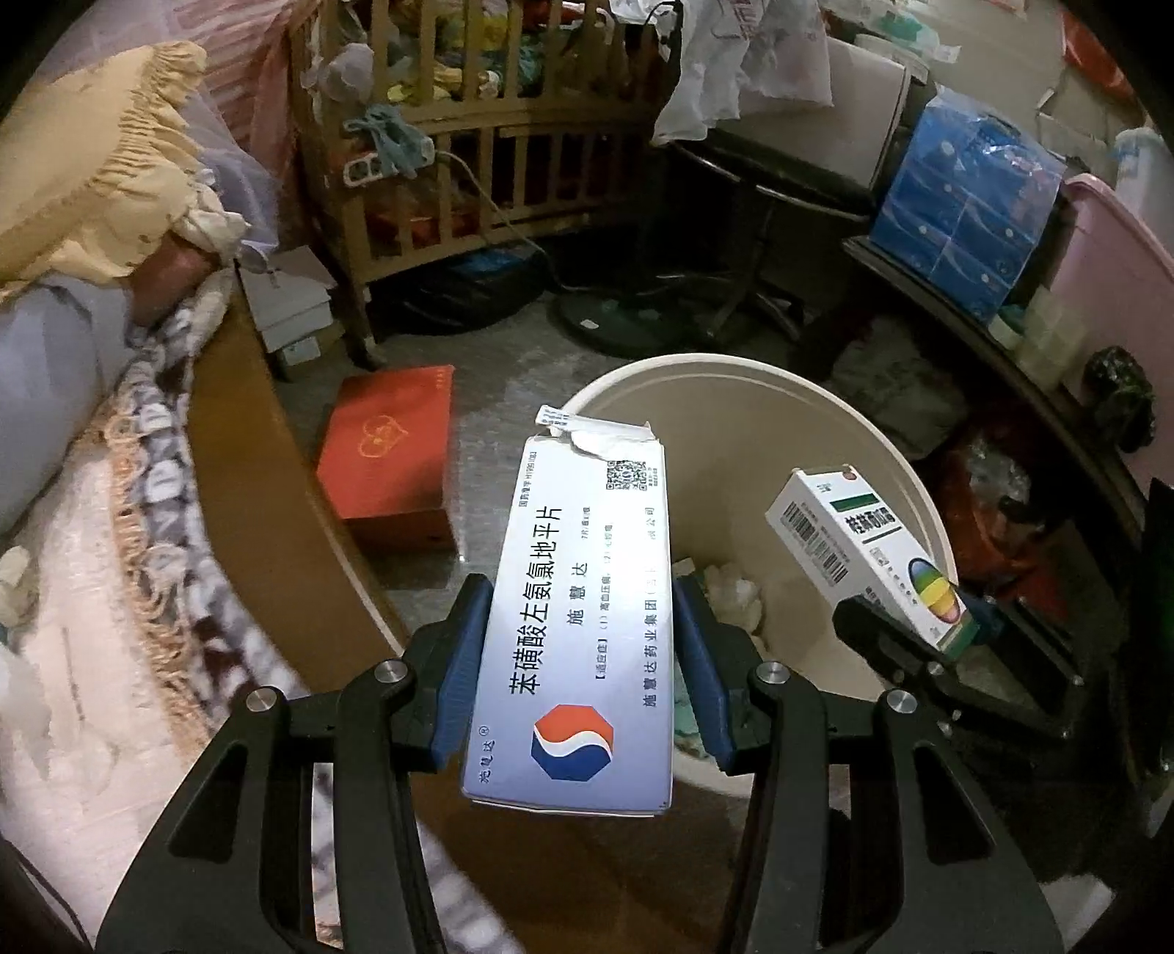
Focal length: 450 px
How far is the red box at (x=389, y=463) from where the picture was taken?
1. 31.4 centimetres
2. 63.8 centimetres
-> 2.
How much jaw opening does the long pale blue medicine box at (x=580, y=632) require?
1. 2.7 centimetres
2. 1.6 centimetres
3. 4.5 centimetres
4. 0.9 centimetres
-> 3.
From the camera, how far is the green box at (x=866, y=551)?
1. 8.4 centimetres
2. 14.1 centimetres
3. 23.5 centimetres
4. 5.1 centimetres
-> 2.
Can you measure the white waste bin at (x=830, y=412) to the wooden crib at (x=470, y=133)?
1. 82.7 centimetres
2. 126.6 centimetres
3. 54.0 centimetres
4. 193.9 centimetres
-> 1.
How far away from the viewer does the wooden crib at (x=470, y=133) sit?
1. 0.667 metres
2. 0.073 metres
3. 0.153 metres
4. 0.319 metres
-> 1.
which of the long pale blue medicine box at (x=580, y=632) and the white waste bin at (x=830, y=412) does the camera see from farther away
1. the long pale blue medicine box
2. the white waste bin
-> 2.
